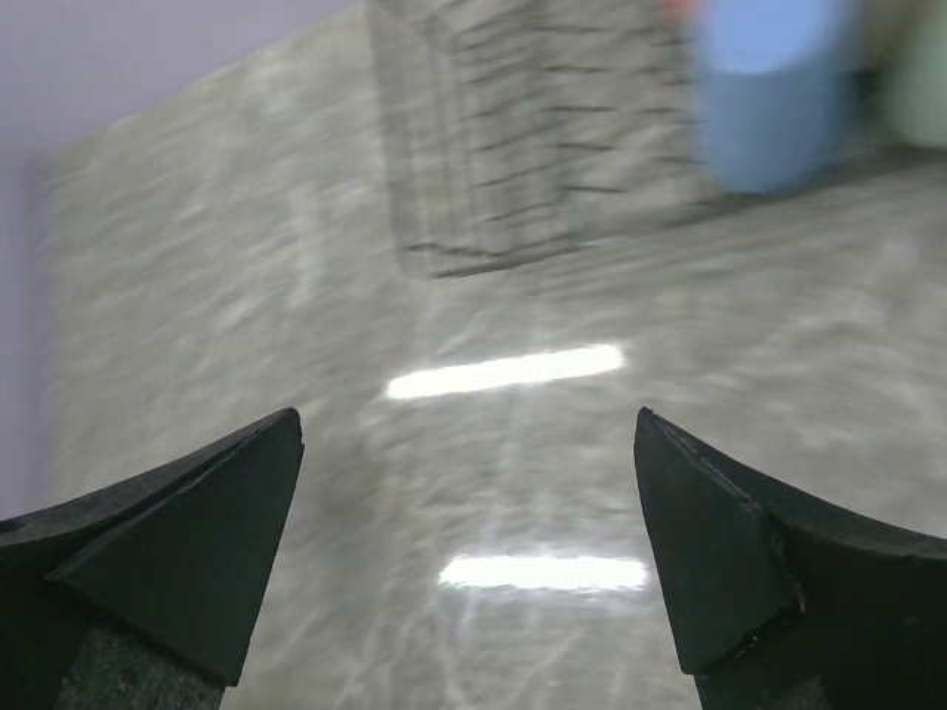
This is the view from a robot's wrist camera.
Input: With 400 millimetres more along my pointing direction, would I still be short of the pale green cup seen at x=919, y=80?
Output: No.
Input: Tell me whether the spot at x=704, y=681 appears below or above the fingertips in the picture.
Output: Below.
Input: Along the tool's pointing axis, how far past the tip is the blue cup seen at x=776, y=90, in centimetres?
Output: 19.0 centimetres.
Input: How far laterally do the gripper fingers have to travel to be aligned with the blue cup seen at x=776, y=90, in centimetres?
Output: Right: 14.2 centimetres.
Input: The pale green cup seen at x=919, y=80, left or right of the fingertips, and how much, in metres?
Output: Right: 0.245 metres.
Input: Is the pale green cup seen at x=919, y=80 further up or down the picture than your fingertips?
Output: Up.
